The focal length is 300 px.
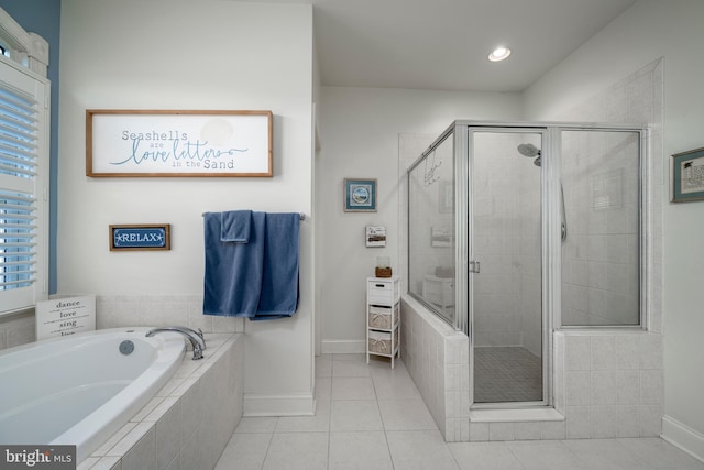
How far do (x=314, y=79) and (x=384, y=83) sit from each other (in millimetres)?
1009

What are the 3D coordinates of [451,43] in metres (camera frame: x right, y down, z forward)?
(0.79, -1.51, 2.37)

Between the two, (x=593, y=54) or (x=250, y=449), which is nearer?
(x=250, y=449)

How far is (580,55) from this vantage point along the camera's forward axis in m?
2.37

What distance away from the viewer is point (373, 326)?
2730mm

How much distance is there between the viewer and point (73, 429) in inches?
35.1

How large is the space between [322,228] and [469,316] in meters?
1.70

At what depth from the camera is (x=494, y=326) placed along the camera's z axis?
1.83 m

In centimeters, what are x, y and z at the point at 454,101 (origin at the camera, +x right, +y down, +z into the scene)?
(107, -138, 312)

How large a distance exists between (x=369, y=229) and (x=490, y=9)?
193 centimetres

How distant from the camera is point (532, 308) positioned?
72.7 inches

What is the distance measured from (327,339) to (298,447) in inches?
55.1

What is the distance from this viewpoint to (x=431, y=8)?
200 centimetres

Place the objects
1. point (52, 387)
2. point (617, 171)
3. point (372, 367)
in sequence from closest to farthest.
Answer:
point (52, 387) → point (617, 171) → point (372, 367)

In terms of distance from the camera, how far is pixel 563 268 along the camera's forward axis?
182cm

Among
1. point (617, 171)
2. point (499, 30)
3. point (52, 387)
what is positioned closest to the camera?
point (52, 387)

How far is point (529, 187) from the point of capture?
1834mm

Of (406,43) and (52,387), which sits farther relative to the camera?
(406,43)

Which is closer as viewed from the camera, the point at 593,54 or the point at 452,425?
the point at 452,425

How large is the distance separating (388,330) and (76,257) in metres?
2.34

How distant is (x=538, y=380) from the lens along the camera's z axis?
1.83m

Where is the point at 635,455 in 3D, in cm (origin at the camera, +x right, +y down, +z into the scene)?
(149, 116, 158)

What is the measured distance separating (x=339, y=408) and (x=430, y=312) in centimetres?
95
